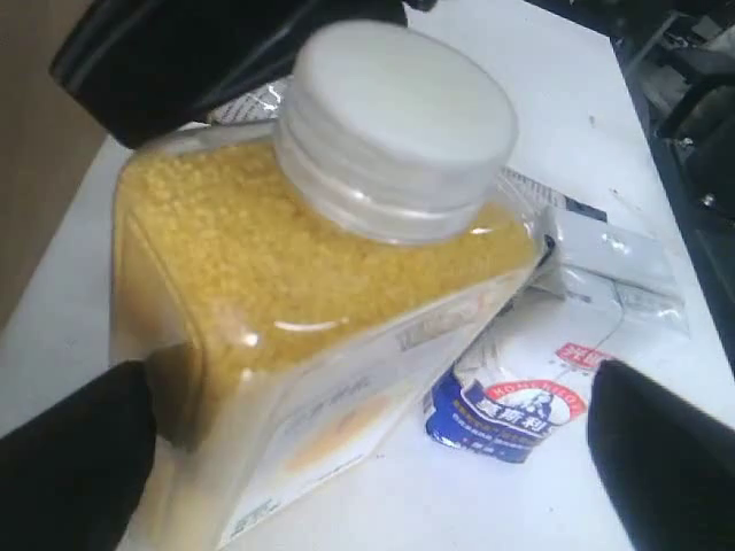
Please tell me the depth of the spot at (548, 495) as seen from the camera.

It's 0.231 metres away.

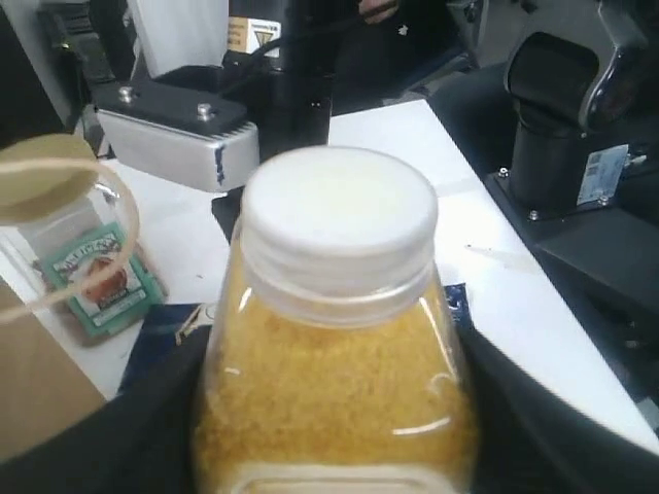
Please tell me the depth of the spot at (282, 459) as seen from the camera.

It's 0.083 metres away.

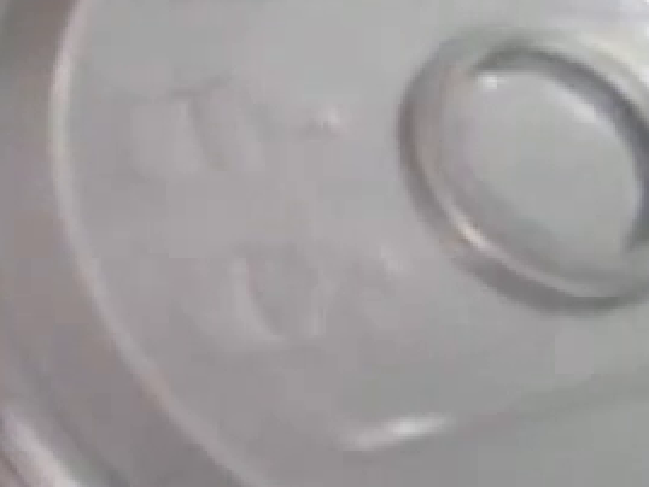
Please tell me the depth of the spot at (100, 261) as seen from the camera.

It's 0.079 metres away.

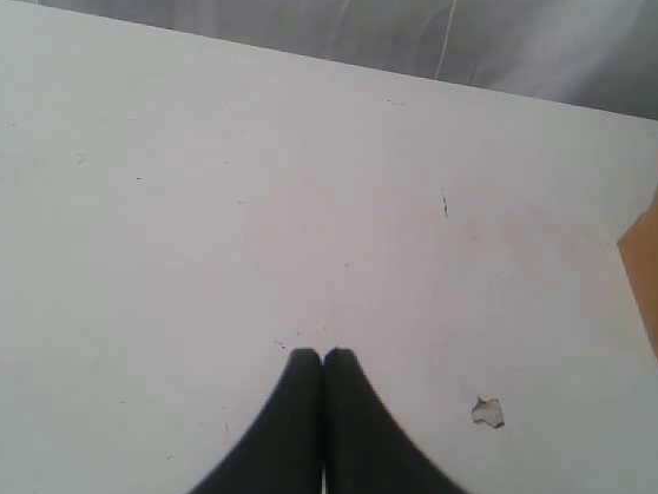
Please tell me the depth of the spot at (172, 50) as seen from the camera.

It's 0.694 metres away.

